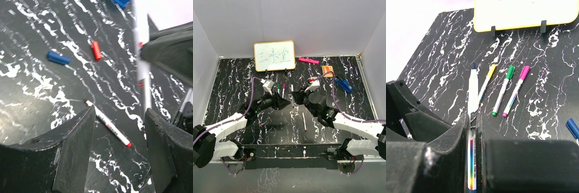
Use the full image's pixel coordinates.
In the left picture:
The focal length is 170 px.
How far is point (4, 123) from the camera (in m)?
0.232
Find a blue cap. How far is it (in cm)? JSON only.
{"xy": [58, 57], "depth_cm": 31.3}
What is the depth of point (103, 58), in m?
0.400
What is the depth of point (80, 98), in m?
0.323
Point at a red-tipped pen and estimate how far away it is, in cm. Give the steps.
Location: (108, 124)
Opposite edges: (86, 99), (129, 146)
Size in pixels = √((129 − 86)² + (146 − 99)²) = 64 px
Real size ≈ 13.0 cm
Depth = focal length × real size ÷ size in pixels = 170 × 13.0 ÷ 64 = 34.5 cm
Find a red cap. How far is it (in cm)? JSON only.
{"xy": [96, 50], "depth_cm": 38.3}
